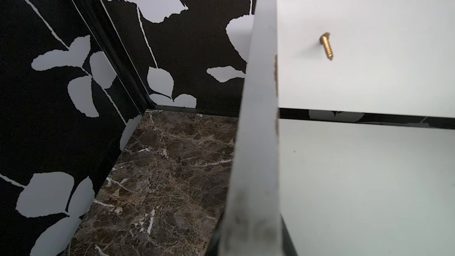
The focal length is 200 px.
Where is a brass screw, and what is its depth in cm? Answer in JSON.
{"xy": [324, 39], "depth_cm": 11.9}
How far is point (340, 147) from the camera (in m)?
0.174
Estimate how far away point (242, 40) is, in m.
0.406
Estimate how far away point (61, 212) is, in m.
0.374
